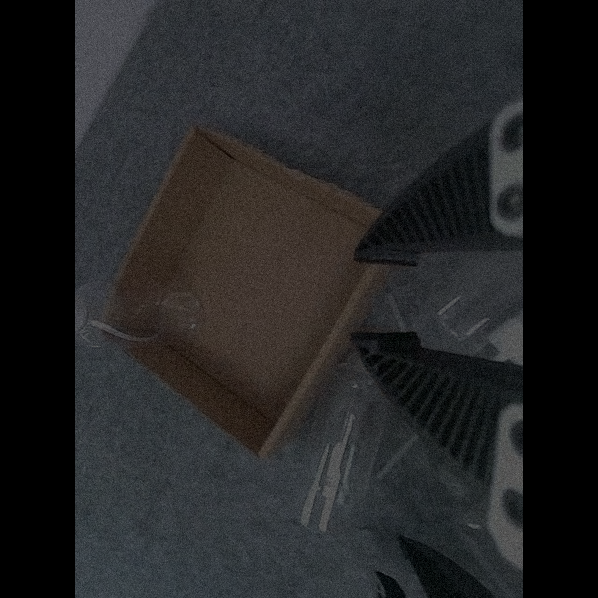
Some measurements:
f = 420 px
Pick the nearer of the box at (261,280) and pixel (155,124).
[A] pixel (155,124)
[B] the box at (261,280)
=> B
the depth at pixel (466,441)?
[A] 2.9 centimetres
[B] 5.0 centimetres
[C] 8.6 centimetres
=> C
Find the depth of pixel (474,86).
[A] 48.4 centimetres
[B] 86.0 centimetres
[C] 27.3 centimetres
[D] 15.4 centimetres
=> C
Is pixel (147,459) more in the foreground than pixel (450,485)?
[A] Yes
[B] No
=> B
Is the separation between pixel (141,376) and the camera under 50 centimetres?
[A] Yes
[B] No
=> A
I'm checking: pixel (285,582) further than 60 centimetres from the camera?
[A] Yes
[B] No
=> B
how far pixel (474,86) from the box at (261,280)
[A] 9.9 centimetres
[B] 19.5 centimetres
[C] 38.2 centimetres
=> B
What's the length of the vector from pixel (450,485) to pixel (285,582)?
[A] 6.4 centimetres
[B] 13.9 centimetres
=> B
